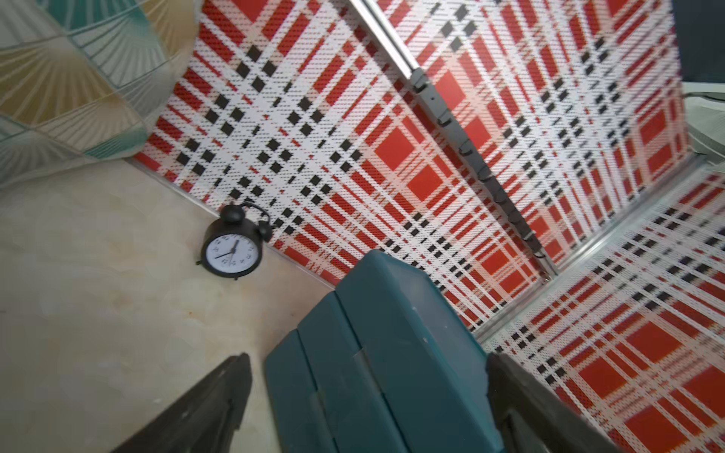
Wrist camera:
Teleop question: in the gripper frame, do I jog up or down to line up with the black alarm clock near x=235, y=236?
down
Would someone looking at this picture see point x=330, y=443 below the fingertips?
yes
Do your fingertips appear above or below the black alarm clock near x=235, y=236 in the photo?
below
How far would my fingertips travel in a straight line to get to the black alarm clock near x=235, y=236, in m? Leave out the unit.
0.363
